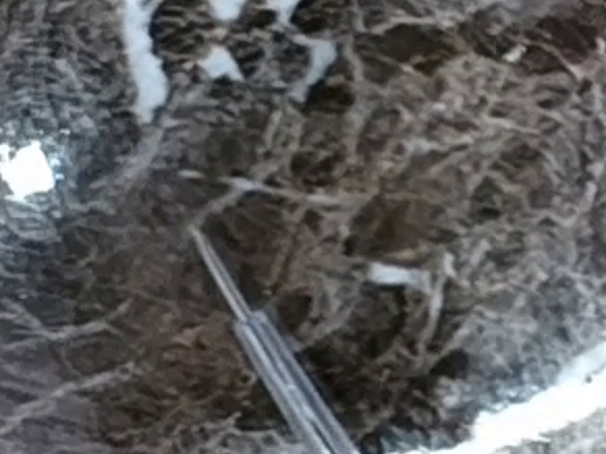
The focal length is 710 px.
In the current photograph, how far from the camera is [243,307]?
0.13 meters

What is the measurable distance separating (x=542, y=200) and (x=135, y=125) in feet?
0.25

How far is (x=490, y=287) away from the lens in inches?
5.07

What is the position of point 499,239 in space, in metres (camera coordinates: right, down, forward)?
(0.036, 0.002, 0.127)

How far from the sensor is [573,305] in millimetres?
129

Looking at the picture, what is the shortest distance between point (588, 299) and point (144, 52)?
9.5 cm

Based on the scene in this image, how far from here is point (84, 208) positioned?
0.13m

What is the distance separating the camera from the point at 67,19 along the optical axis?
122 millimetres

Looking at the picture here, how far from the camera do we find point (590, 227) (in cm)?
12.7

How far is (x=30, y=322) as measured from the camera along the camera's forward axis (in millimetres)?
131

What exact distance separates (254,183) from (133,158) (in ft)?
0.07

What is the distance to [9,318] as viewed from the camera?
0.13 m

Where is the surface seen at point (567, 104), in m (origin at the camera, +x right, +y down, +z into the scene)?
(0.048, -0.022, 0.123)

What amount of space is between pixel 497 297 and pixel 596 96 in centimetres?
4.2

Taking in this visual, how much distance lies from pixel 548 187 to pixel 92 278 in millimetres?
86

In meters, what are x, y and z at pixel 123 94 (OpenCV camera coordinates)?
(-0.033, -0.023, 0.124)

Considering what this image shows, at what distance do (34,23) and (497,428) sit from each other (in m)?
0.12

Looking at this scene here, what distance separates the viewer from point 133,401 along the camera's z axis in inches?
5.25
